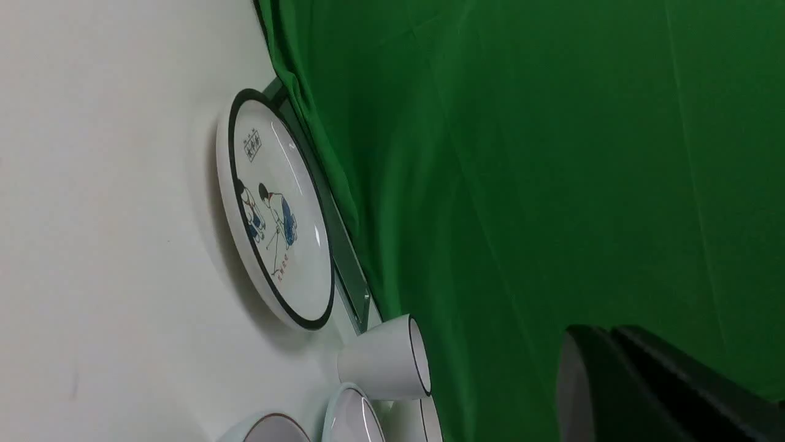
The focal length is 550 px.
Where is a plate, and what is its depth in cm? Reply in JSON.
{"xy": [265, 180], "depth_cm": 44.3}
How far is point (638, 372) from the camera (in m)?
0.096
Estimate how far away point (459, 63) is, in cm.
61.0
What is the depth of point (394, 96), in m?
0.622
